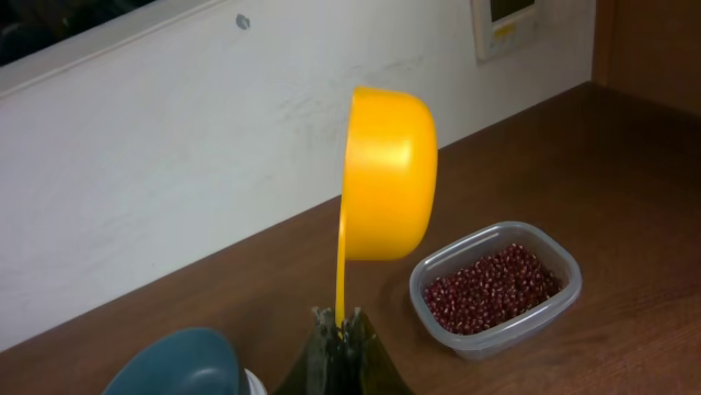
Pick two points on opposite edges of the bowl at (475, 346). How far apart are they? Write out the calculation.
True size: about 16.2 cm
Edge pixels: (424, 323), (566, 252)
Size in pixels = sqrt((566 - 424)^2 + (323 - 252)^2) = 159 px
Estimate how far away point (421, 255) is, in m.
0.517
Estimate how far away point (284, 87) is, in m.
0.556
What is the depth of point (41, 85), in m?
0.468
